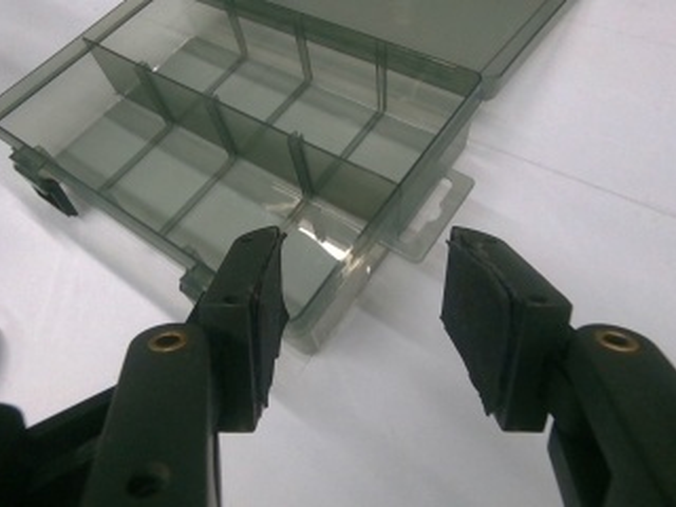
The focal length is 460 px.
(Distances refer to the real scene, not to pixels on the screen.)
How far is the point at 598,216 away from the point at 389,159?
94mm

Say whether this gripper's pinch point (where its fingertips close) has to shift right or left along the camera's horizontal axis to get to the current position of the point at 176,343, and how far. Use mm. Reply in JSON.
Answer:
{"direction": "left", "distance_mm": 32}

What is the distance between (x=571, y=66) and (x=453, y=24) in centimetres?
7.0

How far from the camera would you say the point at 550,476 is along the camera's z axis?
0.150 metres

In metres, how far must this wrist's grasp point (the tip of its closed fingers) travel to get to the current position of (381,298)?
0.077

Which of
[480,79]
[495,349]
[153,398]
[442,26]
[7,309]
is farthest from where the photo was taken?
[442,26]

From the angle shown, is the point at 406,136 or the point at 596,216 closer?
the point at 596,216

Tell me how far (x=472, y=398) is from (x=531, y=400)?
9.1 centimetres

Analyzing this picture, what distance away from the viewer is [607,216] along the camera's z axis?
195 mm

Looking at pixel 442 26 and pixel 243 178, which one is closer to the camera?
pixel 243 178

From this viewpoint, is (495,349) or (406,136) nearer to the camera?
(495,349)

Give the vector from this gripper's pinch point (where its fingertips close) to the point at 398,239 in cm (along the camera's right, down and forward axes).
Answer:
(1.5, -1.3, 5.0)

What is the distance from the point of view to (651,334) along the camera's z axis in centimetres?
16.9

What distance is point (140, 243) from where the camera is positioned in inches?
8.45

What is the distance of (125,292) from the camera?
0.203 meters

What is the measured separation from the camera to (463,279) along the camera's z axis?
0.315ft

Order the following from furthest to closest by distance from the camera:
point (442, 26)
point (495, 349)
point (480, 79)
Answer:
point (442, 26) → point (480, 79) → point (495, 349)

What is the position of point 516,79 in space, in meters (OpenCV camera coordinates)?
(0.092, -0.090, 0.238)

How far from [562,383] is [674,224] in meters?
0.157

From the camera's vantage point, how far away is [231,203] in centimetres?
21.9

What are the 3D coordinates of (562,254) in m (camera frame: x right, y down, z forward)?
(0.092, 0.000, 0.189)

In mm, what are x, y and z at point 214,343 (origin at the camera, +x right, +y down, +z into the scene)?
(-21, 15, 77)

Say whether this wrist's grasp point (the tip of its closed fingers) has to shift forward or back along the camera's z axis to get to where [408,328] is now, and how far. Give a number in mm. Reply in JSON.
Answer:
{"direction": "forward", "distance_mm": 68}

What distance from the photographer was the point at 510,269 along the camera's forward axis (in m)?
0.086

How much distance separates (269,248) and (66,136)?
0.213 metres

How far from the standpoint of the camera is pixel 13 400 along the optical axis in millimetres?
185

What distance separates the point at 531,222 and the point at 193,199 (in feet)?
0.511
